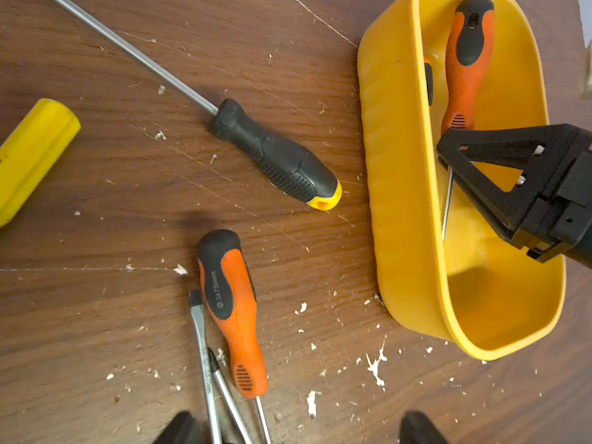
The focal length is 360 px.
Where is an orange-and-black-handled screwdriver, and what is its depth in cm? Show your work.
Position in the image: (473, 32)
Opposite edges: (445, 63), (488, 67)
Span in the image = √((488 - 445)² + (67 - 63)²) = 43 px
True span ≈ 3.0 cm
Distance from the camera = focal length · true span / span in the image = 360 · 3.0 / 43 = 25.1 cm
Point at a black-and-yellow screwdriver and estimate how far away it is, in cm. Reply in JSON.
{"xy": [297, 173], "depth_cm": 20.9}
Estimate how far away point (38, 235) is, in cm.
15.8
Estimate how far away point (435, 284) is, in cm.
20.6
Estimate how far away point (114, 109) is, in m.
0.18
